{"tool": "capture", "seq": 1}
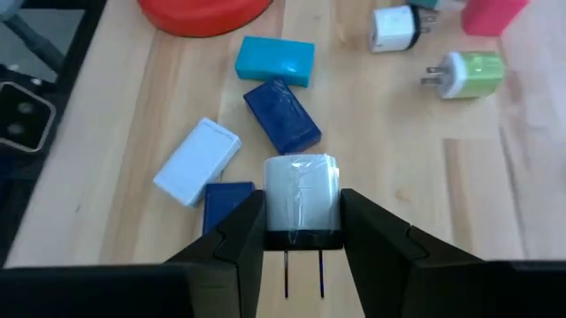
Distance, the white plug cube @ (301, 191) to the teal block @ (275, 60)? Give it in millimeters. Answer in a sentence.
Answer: It's about 165 millimeters.
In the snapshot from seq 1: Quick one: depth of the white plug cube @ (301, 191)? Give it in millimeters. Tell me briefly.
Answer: 100 millimeters, roughly.
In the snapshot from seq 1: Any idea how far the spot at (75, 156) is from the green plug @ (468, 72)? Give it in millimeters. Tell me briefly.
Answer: Roughly 312 millimeters in a straight line.
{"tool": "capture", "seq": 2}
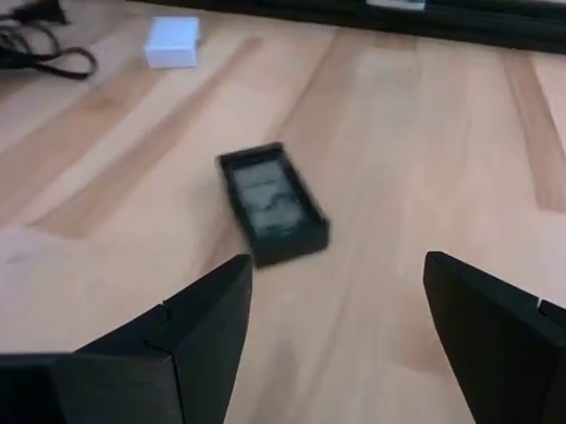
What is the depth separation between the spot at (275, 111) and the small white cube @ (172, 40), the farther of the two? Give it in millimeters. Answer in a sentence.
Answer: Depth difference is 43 millimeters.
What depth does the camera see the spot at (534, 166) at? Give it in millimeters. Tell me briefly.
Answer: 202 millimeters or so.
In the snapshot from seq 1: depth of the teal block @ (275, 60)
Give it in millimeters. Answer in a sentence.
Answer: I'd say 237 millimeters.
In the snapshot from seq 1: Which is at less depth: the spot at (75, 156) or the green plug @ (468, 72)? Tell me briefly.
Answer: Closer: the green plug @ (468, 72)
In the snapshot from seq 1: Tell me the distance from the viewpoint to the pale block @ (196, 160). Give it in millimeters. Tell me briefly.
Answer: Estimated at 212 millimeters.
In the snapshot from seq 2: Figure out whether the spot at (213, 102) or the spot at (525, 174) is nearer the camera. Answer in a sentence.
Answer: The spot at (525, 174) is closest.
